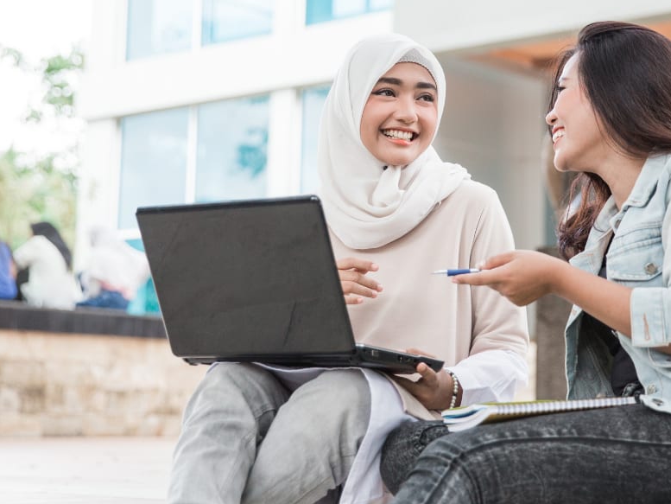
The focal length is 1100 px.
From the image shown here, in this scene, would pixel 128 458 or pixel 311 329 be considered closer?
pixel 311 329

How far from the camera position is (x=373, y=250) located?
2773 millimetres

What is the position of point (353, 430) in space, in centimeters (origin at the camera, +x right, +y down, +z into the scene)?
(4, 36, 224)

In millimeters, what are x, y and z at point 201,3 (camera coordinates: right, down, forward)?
(-1837, -3423, 15257)

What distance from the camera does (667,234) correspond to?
1971mm

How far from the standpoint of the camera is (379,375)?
7.57ft

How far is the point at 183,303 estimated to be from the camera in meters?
2.32

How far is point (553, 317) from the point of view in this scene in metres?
5.13

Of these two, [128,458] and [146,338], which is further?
[146,338]

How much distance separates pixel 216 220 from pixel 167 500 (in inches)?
21.7

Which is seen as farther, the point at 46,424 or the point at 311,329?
the point at 46,424

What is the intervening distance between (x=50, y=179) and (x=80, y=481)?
28.0 metres

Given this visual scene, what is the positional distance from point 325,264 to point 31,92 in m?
31.4

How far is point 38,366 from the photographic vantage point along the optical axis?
794 cm

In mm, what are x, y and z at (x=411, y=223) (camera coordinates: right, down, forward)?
(187, -70, 2706)

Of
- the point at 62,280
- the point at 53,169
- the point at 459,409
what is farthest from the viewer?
the point at 53,169

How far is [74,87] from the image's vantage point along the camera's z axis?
105ft

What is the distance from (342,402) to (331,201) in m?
0.77

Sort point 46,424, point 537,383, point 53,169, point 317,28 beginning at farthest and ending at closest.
1. point 53,169
2. point 317,28
3. point 46,424
4. point 537,383

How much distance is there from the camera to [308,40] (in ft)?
44.8

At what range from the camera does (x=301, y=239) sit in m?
2.11

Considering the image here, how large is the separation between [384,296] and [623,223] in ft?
2.50

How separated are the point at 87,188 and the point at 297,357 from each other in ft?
46.4
